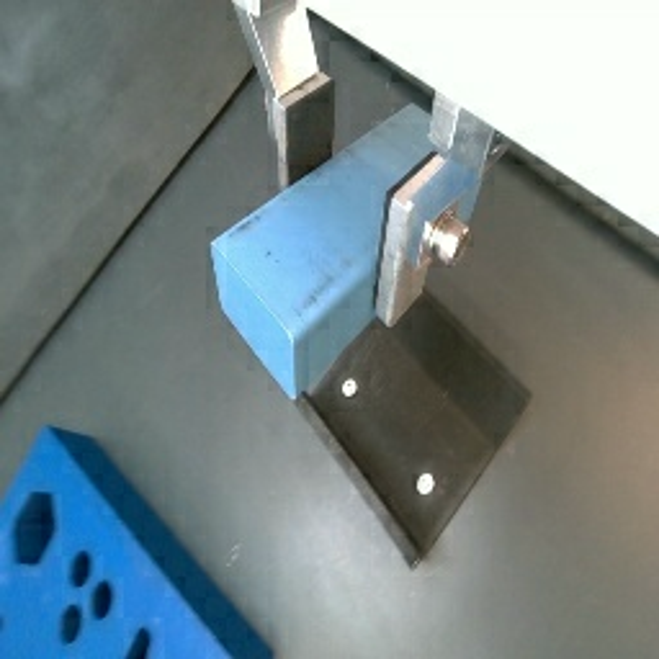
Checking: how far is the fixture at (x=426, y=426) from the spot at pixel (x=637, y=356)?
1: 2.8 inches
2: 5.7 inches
2
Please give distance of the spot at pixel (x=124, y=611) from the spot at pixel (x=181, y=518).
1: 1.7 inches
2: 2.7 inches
2
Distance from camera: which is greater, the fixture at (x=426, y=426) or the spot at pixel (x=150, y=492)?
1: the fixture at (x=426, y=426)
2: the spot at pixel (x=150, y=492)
2
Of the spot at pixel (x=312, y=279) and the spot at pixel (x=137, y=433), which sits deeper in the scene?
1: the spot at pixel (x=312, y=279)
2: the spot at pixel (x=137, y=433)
2
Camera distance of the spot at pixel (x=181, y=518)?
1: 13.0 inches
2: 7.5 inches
1
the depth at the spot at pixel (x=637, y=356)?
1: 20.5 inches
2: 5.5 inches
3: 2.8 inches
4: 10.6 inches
4
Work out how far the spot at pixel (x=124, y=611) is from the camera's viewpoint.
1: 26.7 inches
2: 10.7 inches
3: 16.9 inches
2
